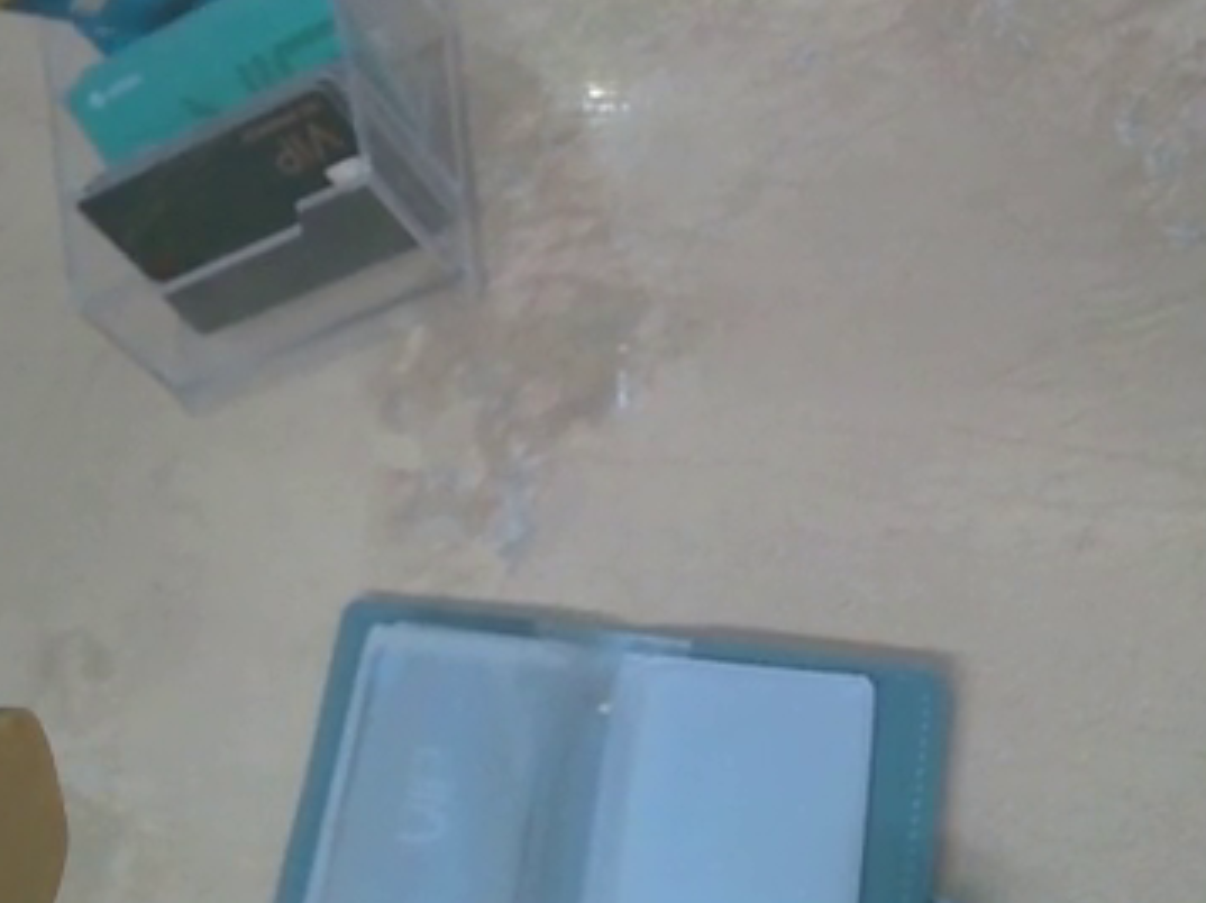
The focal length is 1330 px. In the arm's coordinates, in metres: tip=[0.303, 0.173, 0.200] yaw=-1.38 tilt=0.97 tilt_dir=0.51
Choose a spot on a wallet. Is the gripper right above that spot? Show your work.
Wallet: at (608, 870)
Spot straight below the gripper: (1136, 861)
Gap right in the picture ≈ -0.109 m
Gap up in the picture ≈ 0.000 m
Picture right, in the arm's axes = (cos(yaw), sin(yaw)) = (cos(-1.38), sin(-1.38)) = (0.190, -0.982)
Picture up, in the arm's axes = (-sin(yaw), cos(yaw)) = (0.982, 0.190)
Move = gap right * picture right + gap up * picture up = -0.109 * (0.190, -0.982) + 0.000 * (0.982, 0.190) = (-0.021, 0.107) m
Goal = tip + move = (0.303, 0.173) + (-0.021, 0.107) = (0.282, 0.280) m
Length of the move = sqrt((-0.021)^2 + 0.107^2) = 0.109 m
Lined up (within 0.02 m)? 0.109 >= 0.02, so no
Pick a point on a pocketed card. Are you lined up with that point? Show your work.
Pocketed card: at (227, 187)
Spot straight below the gripper: (1136, 861)
Gap right in the picture ≈ -0.209 m
Gap up in the picture ≈ 0.168 m
Picture right, in the arm's axes = (cos(yaw), sin(yaw)) = (cos(-1.38), sin(-1.38)) = (0.190, -0.982)
Picture up, in the arm's axes = (-sin(yaw), cos(yaw)) = (0.982, 0.190)
Move = gap right * picture right + gap up * picture up = -0.209 * (0.190, -0.982) + 0.168 * (0.982, 0.190) = (0.125, 0.237) m
Goal = tip + move = (0.303, 0.173) + (0.125, 0.237) = (0.428, 0.410) m
Length of the move = sqrt(0.125^2 + 0.237^2) = 0.268 m
Lined up (within 0.02 m)? 0.268 >= 0.02, so no
